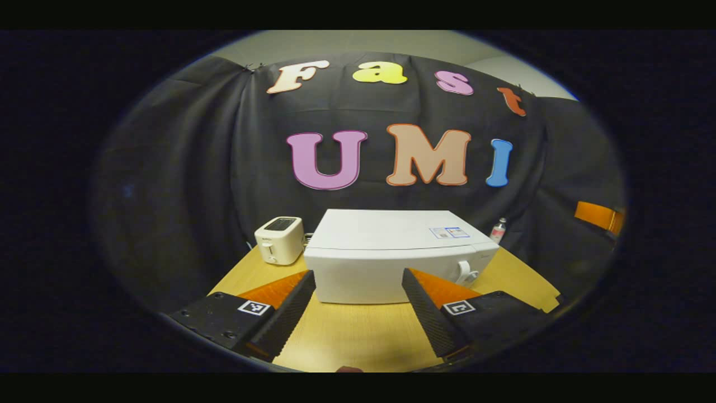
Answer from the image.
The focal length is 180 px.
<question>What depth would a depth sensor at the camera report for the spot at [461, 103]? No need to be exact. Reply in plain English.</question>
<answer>Approximately 562 mm.</answer>
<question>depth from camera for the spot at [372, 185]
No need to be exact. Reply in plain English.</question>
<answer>The depth is 661 mm.</answer>
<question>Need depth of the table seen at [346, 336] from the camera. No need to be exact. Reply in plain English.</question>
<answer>292 mm from the camera.</answer>
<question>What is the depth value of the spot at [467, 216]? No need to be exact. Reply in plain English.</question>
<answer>678 mm from the camera.</answer>
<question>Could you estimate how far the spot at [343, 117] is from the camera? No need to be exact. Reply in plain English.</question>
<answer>It's 606 mm away.</answer>
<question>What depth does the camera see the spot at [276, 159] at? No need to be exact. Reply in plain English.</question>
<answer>Roughly 650 mm from the viewpoint.</answer>
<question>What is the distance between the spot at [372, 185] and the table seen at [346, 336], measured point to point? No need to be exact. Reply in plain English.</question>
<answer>My estimate is 557 mm.</answer>
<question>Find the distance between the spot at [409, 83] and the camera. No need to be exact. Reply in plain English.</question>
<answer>Maybe 569 mm.</answer>
